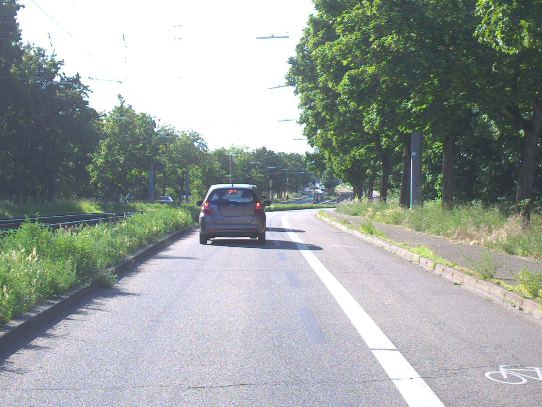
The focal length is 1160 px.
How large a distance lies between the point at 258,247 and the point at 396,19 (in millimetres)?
6046

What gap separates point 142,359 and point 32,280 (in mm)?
3824

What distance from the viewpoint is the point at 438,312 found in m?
13.9

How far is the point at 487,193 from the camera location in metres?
53.2

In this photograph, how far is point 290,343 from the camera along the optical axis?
11.0 metres

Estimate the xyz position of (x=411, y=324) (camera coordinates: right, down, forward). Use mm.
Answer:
(1535, 1306, 12702)

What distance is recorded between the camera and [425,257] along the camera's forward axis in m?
23.7

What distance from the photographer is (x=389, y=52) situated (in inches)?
1144

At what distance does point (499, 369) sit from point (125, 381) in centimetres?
315

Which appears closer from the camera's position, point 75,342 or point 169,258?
point 75,342

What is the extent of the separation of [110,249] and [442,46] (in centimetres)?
1132

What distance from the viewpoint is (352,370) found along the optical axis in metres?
9.39

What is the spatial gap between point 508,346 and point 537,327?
1.75m

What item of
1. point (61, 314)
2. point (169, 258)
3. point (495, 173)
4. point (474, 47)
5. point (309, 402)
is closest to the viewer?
point (309, 402)

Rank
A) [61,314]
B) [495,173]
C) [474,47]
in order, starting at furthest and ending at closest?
[495,173]
[474,47]
[61,314]

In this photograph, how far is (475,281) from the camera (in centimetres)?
1811

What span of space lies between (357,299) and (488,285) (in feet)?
9.79

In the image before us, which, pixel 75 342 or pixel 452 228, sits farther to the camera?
pixel 452 228

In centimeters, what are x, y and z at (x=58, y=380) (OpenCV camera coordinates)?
(-161, 133, 879)

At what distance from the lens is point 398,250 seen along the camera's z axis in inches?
1103

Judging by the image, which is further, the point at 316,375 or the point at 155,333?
the point at 155,333

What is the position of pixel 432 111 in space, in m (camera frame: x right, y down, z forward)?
(4.84, -2.74, 34.75)

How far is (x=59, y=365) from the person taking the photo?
950cm
